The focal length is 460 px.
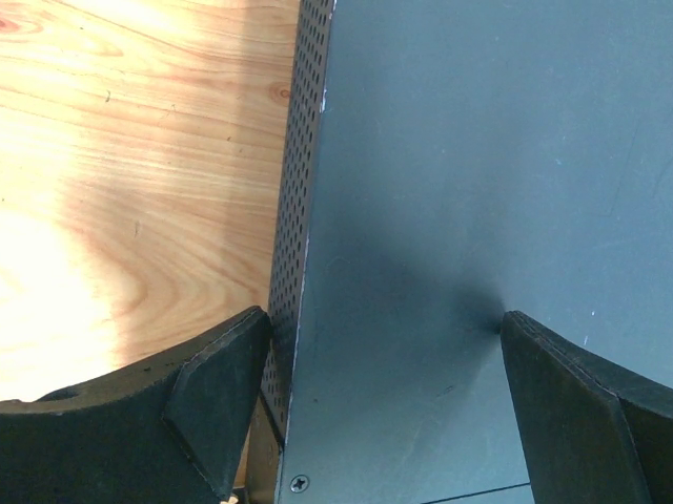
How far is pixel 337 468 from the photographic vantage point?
132mm

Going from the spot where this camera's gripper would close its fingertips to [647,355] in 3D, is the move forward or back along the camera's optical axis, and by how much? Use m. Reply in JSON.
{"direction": "forward", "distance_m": 0.022}

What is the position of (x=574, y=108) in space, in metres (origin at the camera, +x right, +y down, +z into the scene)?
(0.077, -0.047, 0.139)

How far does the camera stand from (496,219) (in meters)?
0.136

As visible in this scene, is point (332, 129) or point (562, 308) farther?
point (562, 308)

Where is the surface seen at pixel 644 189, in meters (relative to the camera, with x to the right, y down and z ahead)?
(0.113, -0.023, 0.155)

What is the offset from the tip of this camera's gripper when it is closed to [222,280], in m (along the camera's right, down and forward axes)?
(-0.054, -0.010, 0.009)

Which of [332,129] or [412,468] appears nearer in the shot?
[332,129]

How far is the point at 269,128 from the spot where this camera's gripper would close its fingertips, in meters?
0.072

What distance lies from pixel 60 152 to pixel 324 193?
7.9cm

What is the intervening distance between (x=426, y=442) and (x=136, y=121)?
133mm

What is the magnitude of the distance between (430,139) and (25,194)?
115 millimetres

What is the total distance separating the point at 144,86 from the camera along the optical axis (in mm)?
142

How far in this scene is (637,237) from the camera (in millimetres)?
158

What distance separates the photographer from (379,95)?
0.118 m

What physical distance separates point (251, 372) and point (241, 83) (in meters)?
0.091

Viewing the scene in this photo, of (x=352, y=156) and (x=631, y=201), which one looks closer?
(x=352, y=156)

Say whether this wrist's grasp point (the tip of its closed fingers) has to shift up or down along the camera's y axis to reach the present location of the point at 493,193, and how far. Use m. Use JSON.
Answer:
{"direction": "up", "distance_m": 0.038}

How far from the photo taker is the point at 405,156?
0.123 metres

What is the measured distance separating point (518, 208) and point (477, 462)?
3.43 inches

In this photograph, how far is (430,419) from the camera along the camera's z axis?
0.460ft

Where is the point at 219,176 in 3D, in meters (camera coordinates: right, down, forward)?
(-0.037, -0.024, 0.152)

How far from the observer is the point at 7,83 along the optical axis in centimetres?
13.2

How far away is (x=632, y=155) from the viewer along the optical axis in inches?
5.93

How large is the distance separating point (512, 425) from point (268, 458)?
8.3 centimetres
